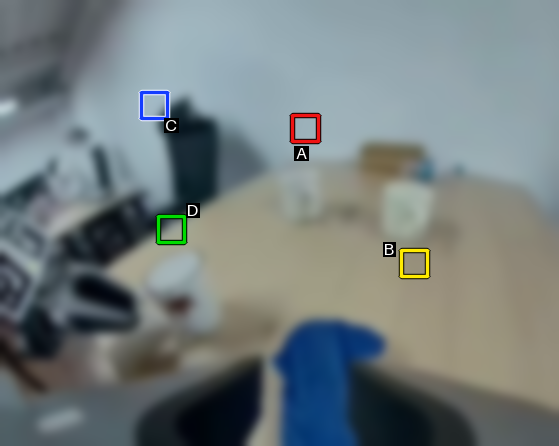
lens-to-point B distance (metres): 0.291
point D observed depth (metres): 0.577
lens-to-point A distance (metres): 0.957
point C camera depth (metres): 1.468
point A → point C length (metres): 1.251
